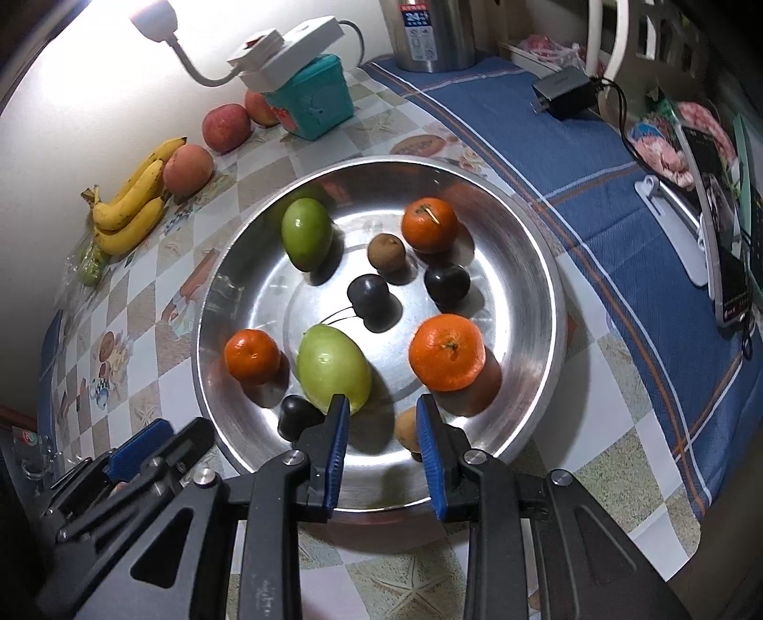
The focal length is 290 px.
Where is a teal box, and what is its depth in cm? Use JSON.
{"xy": [314, 102], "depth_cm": 23.1}
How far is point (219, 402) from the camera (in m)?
0.165
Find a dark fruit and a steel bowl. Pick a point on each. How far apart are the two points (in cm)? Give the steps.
Dark fruit: pixel (446, 283), depth ~ 16.1 cm
Steel bowl: pixel (515, 300), depth ~ 15.9 cm
Difference across the image ~ 4.3 cm
Depth difference = 16.1 - 15.9 = 0.2 cm
Distance = sqrt(difference across the image**2 + depth difference**2) = sqrt(4.3**2 + 0.2**2) = 4.3 cm
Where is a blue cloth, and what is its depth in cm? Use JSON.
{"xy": [573, 170], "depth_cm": 18.8}
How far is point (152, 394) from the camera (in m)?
0.214
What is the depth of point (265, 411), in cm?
18.0
